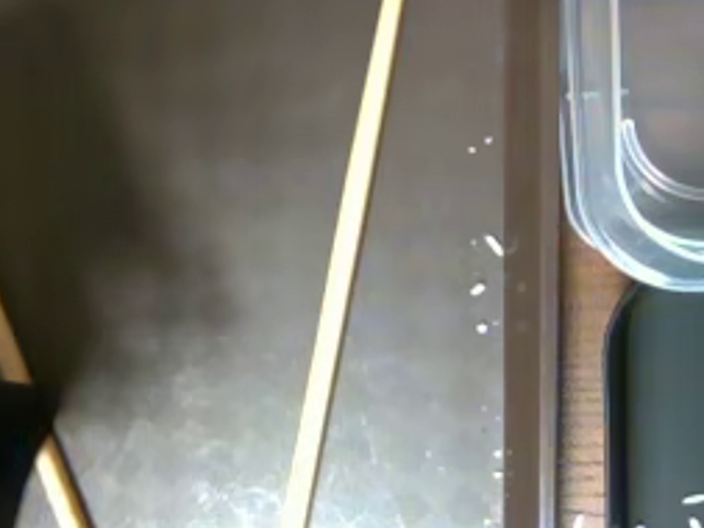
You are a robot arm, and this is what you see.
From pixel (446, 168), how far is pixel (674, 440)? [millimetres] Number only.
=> 103
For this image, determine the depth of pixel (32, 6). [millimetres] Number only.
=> 293
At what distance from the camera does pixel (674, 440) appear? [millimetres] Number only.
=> 269
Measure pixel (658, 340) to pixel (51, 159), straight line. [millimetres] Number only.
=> 199
